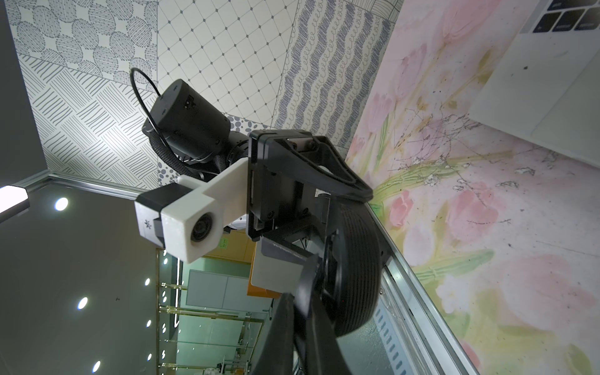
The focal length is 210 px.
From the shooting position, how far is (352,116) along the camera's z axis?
0.688 metres

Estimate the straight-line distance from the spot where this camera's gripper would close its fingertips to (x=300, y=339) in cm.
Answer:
2.0

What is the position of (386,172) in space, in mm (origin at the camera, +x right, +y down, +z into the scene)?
(196, -22, 461)

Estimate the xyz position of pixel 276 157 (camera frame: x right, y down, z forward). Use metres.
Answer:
(-0.016, -0.018, 0.158)

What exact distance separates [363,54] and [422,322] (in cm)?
61.9

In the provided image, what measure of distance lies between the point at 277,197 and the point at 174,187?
0.273 feet

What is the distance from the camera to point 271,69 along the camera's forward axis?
1.990 ft

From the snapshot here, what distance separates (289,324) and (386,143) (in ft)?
1.565

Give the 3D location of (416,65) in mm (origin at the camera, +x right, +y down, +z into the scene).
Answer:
(244, -226, 430)

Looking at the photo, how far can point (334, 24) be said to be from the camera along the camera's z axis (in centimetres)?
57.2

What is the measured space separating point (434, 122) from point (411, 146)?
5.6 cm

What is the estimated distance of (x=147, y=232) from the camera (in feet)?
0.447

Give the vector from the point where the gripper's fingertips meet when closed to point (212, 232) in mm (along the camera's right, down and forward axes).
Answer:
(-58, -19, 49)

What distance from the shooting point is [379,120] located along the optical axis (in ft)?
1.750

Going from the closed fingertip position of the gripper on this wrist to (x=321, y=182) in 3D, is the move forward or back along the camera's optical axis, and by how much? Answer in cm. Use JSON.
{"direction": "forward", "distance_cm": 5.0}

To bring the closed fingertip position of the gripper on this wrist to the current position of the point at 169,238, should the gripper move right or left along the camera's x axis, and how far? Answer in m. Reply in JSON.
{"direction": "left", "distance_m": 0.078}

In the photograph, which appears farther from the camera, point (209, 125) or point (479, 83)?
point (479, 83)

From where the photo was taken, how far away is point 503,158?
0.242 metres

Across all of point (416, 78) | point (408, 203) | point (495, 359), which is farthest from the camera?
point (416, 78)

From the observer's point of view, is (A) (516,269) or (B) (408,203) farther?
(B) (408,203)

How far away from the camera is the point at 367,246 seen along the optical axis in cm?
10.4

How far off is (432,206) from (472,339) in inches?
6.28

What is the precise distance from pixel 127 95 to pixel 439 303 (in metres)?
0.848

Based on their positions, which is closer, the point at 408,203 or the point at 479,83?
the point at 479,83

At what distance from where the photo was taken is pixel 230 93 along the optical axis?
62.5 cm

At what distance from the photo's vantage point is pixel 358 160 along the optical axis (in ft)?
1.977

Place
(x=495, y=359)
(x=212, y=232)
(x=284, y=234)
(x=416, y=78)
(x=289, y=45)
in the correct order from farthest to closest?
(x=289, y=45) > (x=416, y=78) > (x=495, y=359) > (x=284, y=234) > (x=212, y=232)
